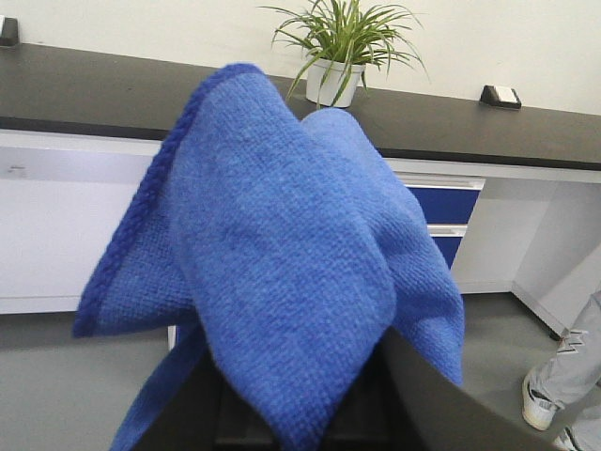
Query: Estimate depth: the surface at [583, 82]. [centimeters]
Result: Approx. 210.0 cm
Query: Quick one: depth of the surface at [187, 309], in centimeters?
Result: Approx. 10.9 cm
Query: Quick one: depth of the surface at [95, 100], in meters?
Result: Approx. 1.030 m
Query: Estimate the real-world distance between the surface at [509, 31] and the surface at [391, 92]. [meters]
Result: Approx. 0.556 m
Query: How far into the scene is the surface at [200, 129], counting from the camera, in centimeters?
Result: Approx. 10.6 cm
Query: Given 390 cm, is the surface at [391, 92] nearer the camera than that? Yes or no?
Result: Yes
